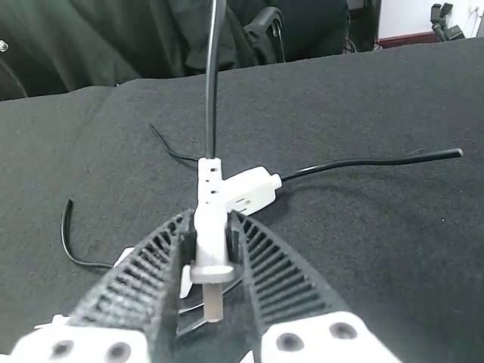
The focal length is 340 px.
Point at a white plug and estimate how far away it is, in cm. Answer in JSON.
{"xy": [247, 192], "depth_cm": 24.8}
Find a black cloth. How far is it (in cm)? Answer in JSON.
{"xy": [392, 234], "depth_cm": 22.3}
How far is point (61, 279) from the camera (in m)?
0.269
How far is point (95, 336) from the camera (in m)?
0.074
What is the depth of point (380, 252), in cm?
21.7
